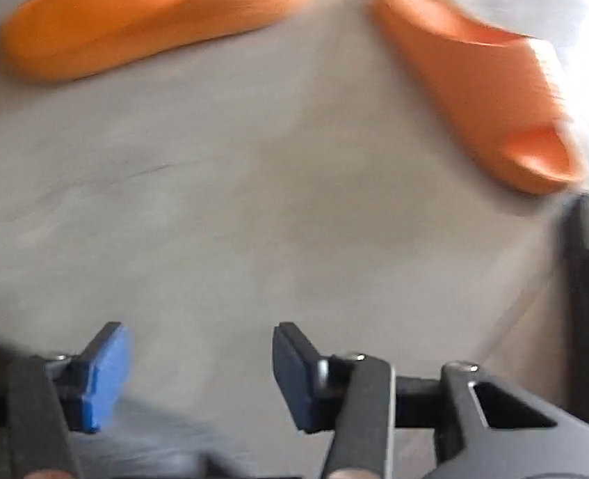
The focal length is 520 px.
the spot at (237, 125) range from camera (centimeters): 36.4
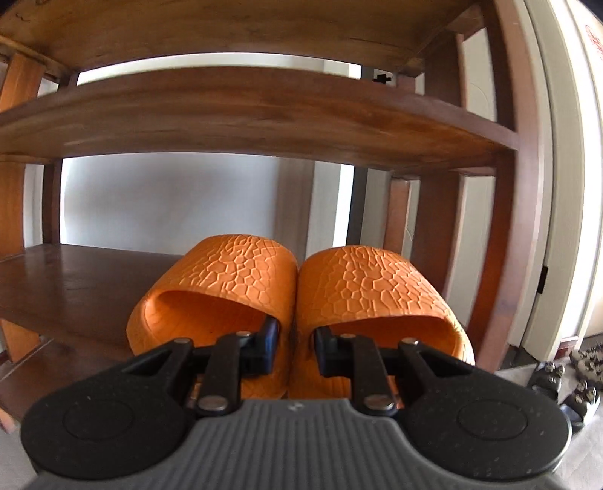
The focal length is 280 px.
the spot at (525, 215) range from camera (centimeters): 17.9
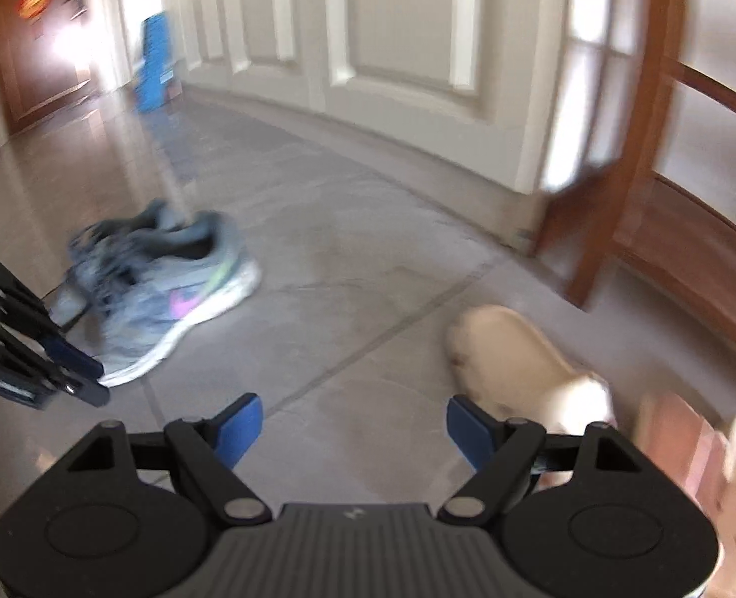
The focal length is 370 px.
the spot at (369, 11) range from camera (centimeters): 40.4
